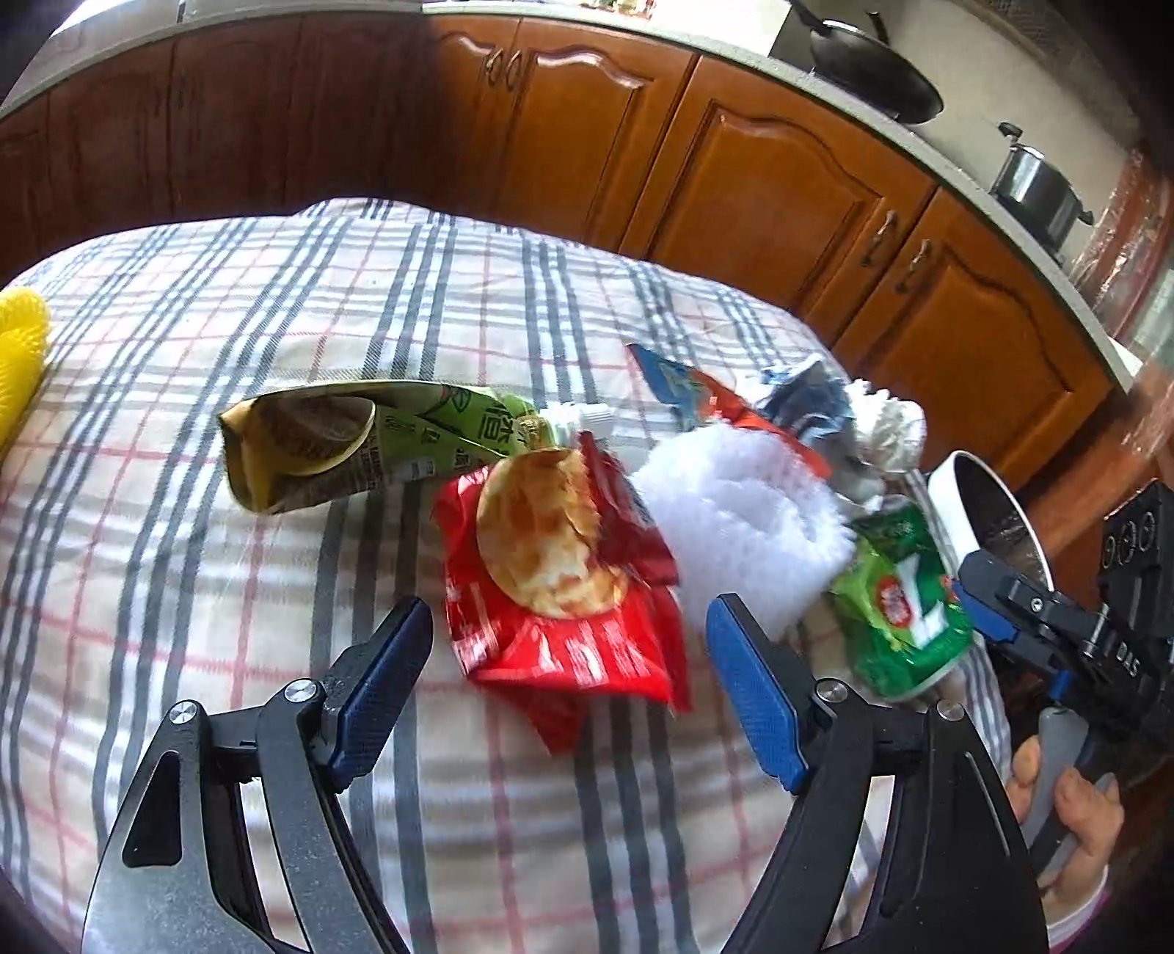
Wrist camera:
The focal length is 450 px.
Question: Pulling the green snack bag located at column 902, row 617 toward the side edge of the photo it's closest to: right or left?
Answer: Right.

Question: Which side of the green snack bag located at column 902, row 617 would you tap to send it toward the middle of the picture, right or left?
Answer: Right.

